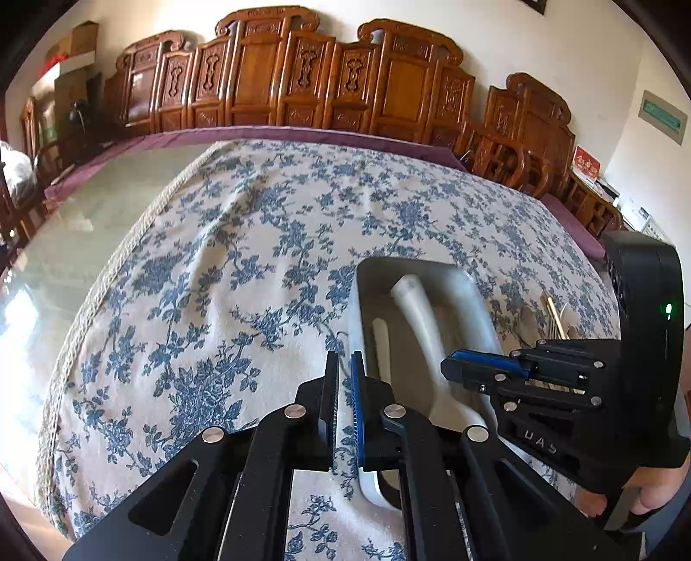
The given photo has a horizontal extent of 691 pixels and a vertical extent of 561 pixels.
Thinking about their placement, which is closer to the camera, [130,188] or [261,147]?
[130,188]

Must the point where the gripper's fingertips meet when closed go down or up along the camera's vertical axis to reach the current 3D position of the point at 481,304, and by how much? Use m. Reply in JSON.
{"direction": "up", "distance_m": 0.024}

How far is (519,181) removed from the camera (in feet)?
2.29

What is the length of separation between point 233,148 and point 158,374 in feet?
1.73

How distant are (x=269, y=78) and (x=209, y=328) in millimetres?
1254

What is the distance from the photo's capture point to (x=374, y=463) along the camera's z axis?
2.64 inches

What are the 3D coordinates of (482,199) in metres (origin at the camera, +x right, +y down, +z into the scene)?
(0.316, -0.218, 0.527)

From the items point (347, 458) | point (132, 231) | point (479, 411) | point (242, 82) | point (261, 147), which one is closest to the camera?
point (347, 458)

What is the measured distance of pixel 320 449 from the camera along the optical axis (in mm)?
70

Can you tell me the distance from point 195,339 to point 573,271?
2.206ft

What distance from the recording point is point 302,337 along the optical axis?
0.774ft

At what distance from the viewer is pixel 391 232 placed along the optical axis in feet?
1.18

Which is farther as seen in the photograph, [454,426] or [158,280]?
[158,280]

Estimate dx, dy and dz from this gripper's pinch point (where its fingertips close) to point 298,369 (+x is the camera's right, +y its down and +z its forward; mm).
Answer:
(-39, 29, 85)

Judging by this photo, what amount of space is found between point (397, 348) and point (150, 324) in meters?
0.24

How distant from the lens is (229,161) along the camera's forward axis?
18.09 inches

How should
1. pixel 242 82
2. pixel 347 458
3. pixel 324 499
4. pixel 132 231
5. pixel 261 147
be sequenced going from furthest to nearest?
1. pixel 242 82
2. pixel 261 147
3. pixel 132 231
4. pixel 347 458
5. pixel 324 499

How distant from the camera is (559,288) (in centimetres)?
36.4

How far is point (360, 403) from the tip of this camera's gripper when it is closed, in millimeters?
42

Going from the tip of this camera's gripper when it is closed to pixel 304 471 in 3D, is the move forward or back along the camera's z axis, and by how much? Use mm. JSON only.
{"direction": "forward", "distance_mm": 29}

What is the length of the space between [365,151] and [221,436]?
649mm

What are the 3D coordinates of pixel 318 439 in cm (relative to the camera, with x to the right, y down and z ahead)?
(-0.8, 4.6, 7.4)

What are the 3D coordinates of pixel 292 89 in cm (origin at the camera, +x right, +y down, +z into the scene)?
(-24.2, -93.8, 94.2)

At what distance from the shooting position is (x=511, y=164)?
0.73m

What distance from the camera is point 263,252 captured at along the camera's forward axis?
0.30 m

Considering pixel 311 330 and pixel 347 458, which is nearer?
pixel 347 458

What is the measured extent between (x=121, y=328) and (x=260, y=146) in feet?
1.65
